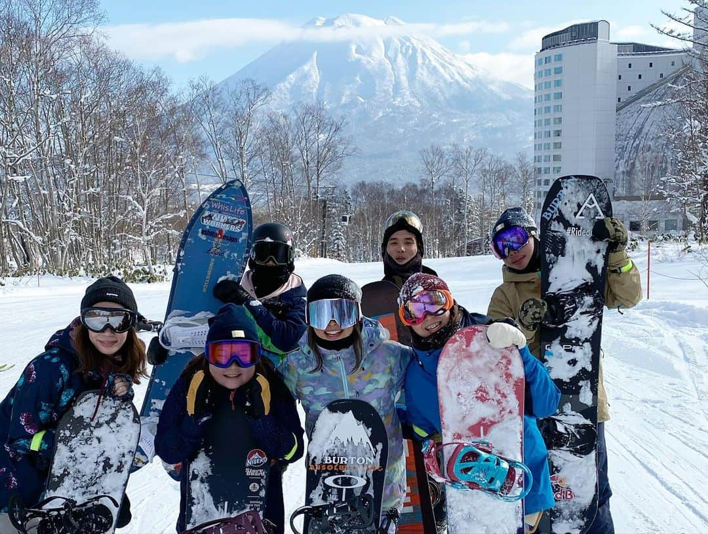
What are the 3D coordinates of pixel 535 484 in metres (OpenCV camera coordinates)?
(0.70, 0.83, 2.01)

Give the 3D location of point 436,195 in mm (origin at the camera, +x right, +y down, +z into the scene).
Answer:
(8498, -7381, 54062)

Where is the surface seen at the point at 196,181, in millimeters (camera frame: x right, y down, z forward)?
(-7667, -4144, 25453)

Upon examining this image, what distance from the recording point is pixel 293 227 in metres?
29.0

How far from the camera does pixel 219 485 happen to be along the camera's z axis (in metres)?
2.16

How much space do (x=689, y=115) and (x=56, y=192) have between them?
23.5 meters

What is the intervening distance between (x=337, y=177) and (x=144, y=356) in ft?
152

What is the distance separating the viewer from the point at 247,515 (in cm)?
213

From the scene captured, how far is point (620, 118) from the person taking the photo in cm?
6256

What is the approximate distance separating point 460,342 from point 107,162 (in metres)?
22.3

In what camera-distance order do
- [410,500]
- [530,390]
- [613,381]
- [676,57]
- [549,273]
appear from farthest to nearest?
1. [676,57]
2. [613,381]
3. [549,273]
4. [410,500]
5. [530,390]

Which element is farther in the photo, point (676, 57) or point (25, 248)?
point (676, 57)

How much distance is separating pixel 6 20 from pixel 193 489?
1789 centimetres

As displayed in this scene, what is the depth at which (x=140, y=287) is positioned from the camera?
14.6 metres

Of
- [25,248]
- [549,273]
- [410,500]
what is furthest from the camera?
[25,248]

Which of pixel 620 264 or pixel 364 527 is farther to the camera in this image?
pixel 620 264

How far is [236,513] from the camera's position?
215 centimetres

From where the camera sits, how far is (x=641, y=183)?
48031 millimetres

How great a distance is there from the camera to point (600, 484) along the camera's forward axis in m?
2.60

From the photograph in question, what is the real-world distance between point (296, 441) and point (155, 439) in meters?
0.56

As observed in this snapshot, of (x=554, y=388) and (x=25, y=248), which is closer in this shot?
(x=554, y=388)

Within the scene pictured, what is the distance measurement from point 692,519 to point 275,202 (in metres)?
26.9

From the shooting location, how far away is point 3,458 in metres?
2.09
